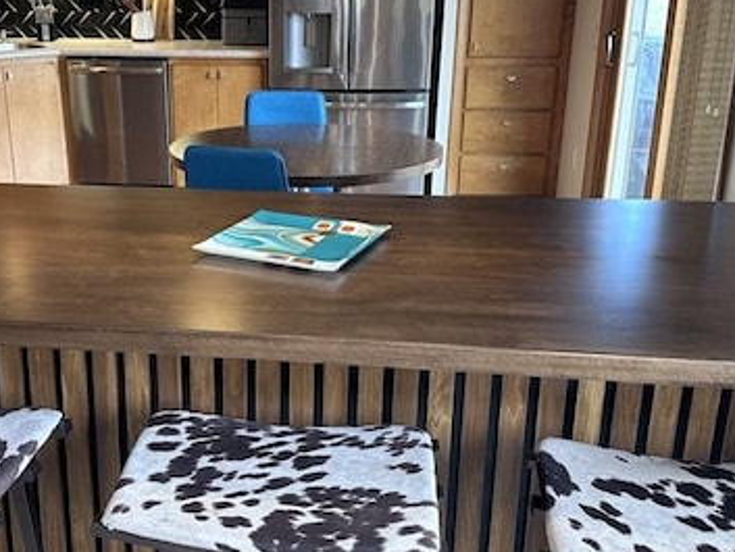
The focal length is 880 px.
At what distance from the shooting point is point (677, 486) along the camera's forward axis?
142 centimetres

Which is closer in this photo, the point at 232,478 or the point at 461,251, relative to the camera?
the point at 232,478

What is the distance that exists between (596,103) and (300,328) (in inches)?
132

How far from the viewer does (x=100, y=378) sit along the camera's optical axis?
1.63 m

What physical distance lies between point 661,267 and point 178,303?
872 mm

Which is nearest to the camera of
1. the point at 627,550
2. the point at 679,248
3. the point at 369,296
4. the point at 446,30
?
the point at 627,550

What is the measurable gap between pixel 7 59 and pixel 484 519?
430 cm

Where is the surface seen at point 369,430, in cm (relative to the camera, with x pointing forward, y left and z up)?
(153, 0, -26)

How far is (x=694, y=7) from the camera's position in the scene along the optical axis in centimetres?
267

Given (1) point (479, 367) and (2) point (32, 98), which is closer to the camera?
(1) point (479, 367)

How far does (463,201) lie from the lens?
2100 mm

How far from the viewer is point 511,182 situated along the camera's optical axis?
5193 millimetres

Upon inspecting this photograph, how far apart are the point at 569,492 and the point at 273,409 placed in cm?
54

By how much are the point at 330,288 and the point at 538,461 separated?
44cm

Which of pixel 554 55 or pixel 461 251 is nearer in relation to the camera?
pixel 461 251

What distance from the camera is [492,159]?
16.9 feet

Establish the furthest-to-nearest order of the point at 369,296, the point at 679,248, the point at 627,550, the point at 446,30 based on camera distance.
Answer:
1. the point at 446,30
2. the point at 679,248
3. the point at 369,296
4. the point at 627,550

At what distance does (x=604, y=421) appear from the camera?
164cm

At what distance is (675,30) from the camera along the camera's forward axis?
11.0ft

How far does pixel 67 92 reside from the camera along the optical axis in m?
5.19

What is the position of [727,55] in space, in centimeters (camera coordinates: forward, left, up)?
(253, -97, 60)

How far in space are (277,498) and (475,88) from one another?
156 inches

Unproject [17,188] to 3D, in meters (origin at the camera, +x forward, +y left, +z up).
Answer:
(2.12, 0.87, 0.22)
